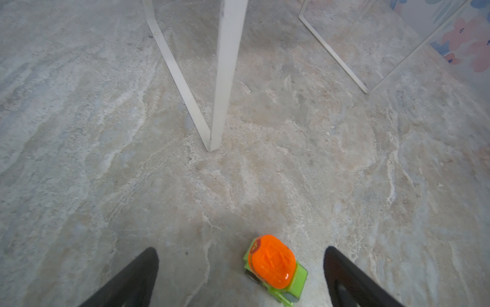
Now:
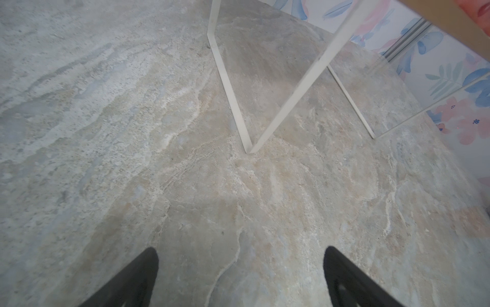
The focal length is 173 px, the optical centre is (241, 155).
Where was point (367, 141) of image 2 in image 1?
[359, 98]
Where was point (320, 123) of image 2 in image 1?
[298, 92]
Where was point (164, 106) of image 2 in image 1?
[101, 121]
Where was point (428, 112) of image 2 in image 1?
[433, 44]
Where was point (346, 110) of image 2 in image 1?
[330, 68]
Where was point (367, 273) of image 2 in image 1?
[370, 256]
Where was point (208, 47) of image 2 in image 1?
[150, 36]
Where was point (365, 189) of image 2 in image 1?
[360, 156]
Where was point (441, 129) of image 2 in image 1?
[450, 60]
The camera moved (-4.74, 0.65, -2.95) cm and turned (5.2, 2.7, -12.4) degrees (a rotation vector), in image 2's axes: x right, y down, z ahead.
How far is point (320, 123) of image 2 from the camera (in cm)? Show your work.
In image 1: (298, 92)
Lens distortion: small
Corrected for the turn = (298, 92) rotated by (-5.2, -2.7, 12.4) degrees = (298, 122)
Disparity in x = 298 − 320 = -22 px
Pixels from centre = 298 − 241 = 57 px
Depth = (focal length × move right − pixels from centre × move ahead) / disparity = (173 × (-4.74) − 57 × (-2.95)) / (-22) = (-820.02 − (-168.15)) / (-22) = -651.87 / (-22) = 29.6 cm
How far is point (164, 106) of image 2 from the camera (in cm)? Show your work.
In image 1: (101, 121)
Lens distortion: small
Corrected for the turn = (101, 121) rotated by (-5.2, -2.7, 12.4) degrees = (100, 105)
Disparity in x = 100 − 164 = -64 px
Pixels from centre = 100 − 241 = -141 px
Depth = (focal length × move right − pixels from centre × move ahead) / disparity = (173 × (-4.74) − (-141) × (-2.95)) / (-64) = (-820.02 − 415.95) / (-64) = -1235.97 / (-64) = 19.3 cm
